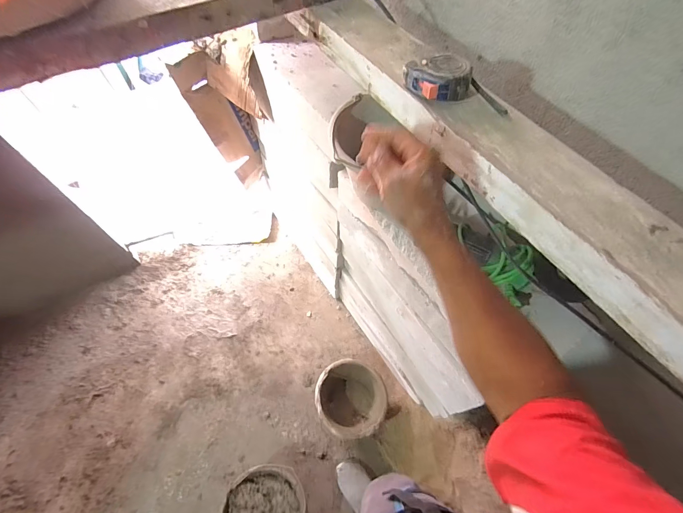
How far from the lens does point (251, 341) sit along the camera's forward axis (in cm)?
140.0

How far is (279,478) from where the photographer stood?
104.7 cm

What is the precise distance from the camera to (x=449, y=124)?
0.407 meters

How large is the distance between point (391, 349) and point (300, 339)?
0.413m

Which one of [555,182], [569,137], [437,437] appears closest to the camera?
[555,182]

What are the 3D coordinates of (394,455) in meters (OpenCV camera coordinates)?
(0.186, 0.698, 1.179)

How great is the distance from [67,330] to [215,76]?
1.229m

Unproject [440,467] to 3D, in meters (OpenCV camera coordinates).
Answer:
(0.313, 0.666, 1.061)

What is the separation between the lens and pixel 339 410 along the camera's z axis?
1.281m

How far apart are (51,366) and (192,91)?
1.214m

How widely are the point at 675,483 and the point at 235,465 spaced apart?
46.40 inches

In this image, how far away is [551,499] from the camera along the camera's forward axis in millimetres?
233

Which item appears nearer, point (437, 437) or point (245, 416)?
point (437, 437)

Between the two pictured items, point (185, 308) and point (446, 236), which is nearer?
point (446, 236)

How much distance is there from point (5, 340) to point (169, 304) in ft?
2.461

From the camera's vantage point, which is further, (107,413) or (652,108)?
(107,413)

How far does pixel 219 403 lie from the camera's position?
1274 mm

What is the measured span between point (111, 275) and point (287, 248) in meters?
0.845

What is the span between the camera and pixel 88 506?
112.2 centimetres

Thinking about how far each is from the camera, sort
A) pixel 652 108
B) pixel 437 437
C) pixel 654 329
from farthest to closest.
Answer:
1. pixel 437 437
2. pixel 652 108
3. pixel 654 329

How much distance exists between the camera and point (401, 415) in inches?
49.09

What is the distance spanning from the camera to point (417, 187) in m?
0.331

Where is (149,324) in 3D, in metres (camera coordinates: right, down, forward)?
(-0.823, 0.292, 1.436)
